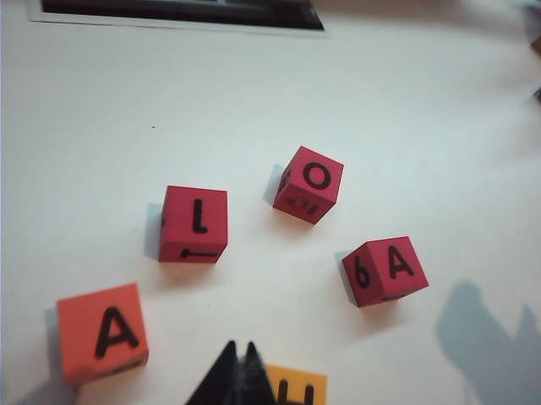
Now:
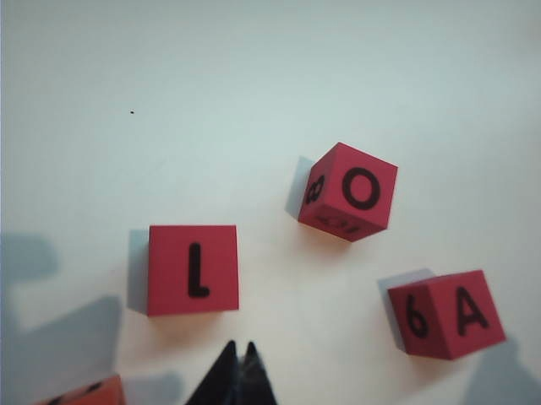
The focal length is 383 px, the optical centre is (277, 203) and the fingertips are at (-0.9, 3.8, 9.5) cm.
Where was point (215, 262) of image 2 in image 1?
[211, 212]
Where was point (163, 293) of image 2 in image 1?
[174, 228]
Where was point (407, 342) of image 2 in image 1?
[357, 296]
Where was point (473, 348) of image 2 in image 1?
[403, 289]
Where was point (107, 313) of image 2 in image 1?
[127, 257]
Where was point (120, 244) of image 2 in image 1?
[140, 211]
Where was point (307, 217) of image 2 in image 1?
[279, 202]
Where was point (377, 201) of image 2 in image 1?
[329, 184]
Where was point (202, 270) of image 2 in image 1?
[202, 216]
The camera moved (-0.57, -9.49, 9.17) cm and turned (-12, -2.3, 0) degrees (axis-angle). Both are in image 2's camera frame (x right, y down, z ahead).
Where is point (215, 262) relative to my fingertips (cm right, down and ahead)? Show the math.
Match in image 1: (211, 212)
Lens distortion: small
Without the rotation = (211, 212) rotated by (12, 2.3, 0) degrees = (226, 131)
Parallax in y = 131 - 262 = -131 px
Pixels from centre = 131 - 203 = -72 px
Depth = (focal length · move down - pixels from centre · move ahead) / parallax = (383 · (-9.49) - (-72) · 9.17) / (-131) = (-3634.67 - (-660.24)) / (-131) = -2974.43 / (-131) = 22.7 cm
Right of the camera = (x - centre x) · depth / focal length = (215 - 277) · 22.7 / 383 = -3.7 cm
Down from the camera = (y - centre y) · depth / focal length = (262 - 203) · 22.7 / 383 = 3.5 cm
From the fingertips = (right, down, depth) - fingertips = (-3.7, 3.5, 22.7) - (-0.9, 3.8, 9.5) = (-2.8, -0.3, 13.2) cm
Between the fingers? no
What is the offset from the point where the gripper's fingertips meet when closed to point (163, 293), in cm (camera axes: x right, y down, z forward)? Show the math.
Match in image 1: (174, 228)
Lens distortion: small
Without the rotation = (174, 228) rotated by (12, 2.3, 0) degrees = (190, 148)
Parallax in y = 148 - 293 = -145 px
Pixels from centre = 148 - 203 = -55 px
Depth = (focal length · move down - pixels from centre · move ahead) / parallax = (383 · (-9.49) - (-55) · 9.17) / (-145) = (-3634.67 - (-504.35)) / (-145) = -3130.32 / (-145) = 21.6 cm
Right of the camera = (x - centre x) · depth / focal length = (163 - 277) · 21.6 / 383 = -6.4 cm
Down from the camera = (y - centre y) · depth / focal length = (293 - 203) · 21.6 / 383 = 5.1 cm
From the fingertips = (right, down, depth) - fingertips = (-6.4, 5.1, 21.6) - (-0.9, 3.8, 9.5) = (-5.5, 1.3, 12.1) cm
Between the fingers? no
